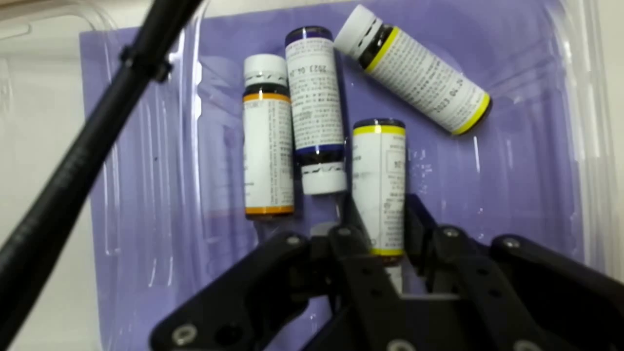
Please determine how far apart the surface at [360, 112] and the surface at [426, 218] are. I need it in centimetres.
7.2 centimetres.
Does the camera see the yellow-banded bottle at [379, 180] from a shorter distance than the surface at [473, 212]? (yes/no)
Yes.
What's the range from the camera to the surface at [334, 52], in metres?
0.193 metres.
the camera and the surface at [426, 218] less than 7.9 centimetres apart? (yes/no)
No.
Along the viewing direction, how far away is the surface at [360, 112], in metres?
0.192 metres.
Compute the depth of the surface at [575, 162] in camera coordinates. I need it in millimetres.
190 millimetres.
